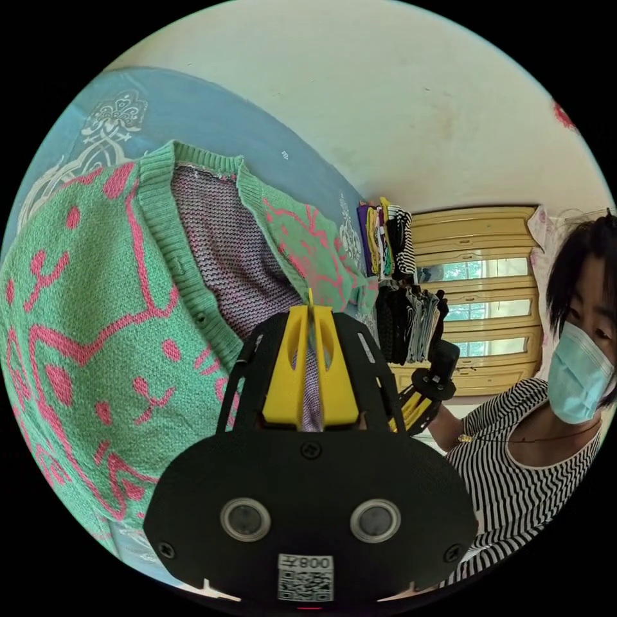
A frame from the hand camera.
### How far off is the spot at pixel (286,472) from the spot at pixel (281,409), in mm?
Approximately 26 millimetres.

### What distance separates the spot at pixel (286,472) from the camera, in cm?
Approximately 4.1 centimetres.

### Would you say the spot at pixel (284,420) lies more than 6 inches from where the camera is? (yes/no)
No.

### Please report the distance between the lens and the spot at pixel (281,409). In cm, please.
Approximately 6.4 centimetres.

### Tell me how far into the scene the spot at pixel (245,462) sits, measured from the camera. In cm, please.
Approximately 4.2 centimetres.

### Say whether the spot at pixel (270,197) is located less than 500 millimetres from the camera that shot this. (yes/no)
Yes.

